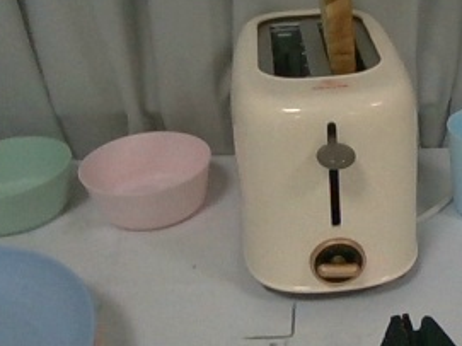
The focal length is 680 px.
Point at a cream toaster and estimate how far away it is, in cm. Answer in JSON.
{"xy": [323, 138], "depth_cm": 44.9}
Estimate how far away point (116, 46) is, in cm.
63.7
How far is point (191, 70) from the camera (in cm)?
65.4
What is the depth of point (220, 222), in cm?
61.5
